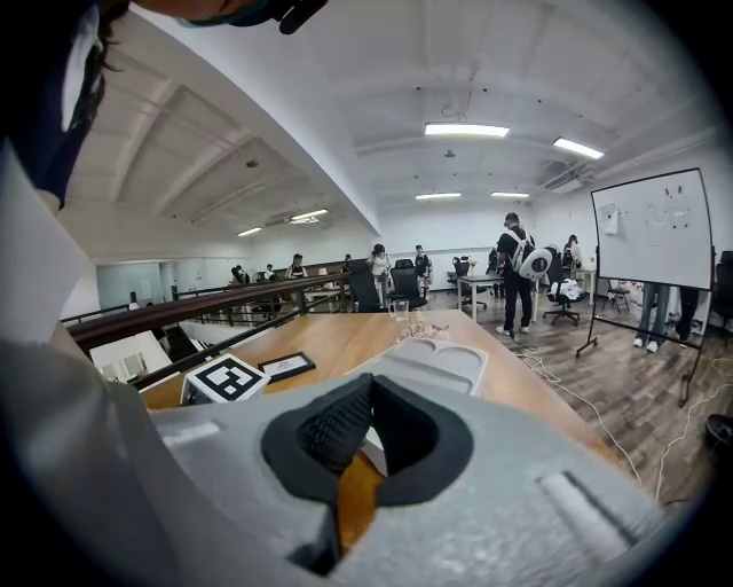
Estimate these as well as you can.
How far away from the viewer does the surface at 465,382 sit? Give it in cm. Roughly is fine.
24
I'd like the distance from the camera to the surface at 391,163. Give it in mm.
3650
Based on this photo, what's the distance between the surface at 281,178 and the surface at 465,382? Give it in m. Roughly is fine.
4.85
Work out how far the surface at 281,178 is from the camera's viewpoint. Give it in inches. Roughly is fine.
137
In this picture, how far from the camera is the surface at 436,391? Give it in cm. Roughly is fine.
8
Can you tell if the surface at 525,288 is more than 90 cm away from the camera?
yes
